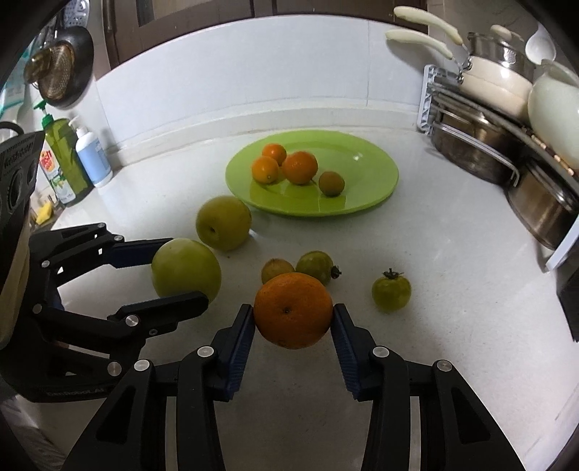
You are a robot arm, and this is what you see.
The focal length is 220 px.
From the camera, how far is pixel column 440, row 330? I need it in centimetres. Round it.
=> Approx. 14 centimetres.
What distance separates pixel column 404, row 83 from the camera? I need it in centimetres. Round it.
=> Approx. 34 centimetres.
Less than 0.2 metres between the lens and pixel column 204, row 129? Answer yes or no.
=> No.
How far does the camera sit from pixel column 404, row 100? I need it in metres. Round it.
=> Approx. 0.37 metres.
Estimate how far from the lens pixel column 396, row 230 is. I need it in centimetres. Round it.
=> Approx. 21 centimetres.
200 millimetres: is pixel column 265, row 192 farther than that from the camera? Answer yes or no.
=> Yes.
